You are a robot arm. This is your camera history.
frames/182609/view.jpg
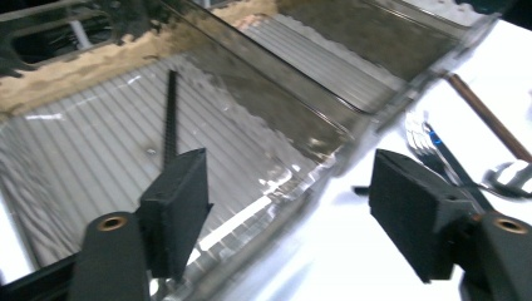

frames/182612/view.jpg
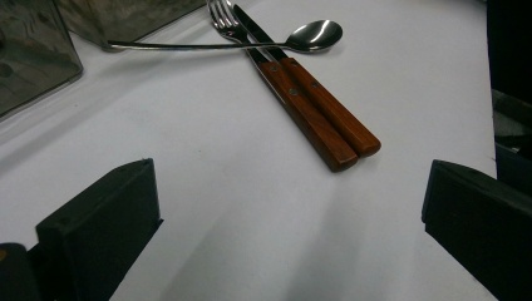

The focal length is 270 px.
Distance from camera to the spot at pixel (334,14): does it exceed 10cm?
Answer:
yes
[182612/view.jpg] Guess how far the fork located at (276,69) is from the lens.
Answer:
Depth: 19.4cm.
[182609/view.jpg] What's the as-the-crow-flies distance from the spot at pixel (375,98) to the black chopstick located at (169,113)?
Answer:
I'd say 21.7cm.
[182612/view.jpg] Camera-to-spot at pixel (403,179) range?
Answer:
Roughly 16.1cm from the viewpoint.
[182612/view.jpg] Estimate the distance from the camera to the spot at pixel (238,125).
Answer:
It's roughly 16.9cm from the lens.
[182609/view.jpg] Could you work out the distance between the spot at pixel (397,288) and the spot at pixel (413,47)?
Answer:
I get 24.3cm.
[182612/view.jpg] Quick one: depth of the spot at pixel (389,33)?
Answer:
That's 28.2cm.
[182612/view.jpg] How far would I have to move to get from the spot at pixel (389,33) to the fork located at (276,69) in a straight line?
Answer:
Straight line: 16.3cm.
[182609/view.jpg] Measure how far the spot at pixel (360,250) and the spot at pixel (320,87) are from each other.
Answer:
~12.0cm
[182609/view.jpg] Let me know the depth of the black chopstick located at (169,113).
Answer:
Maybe 25.9cm.
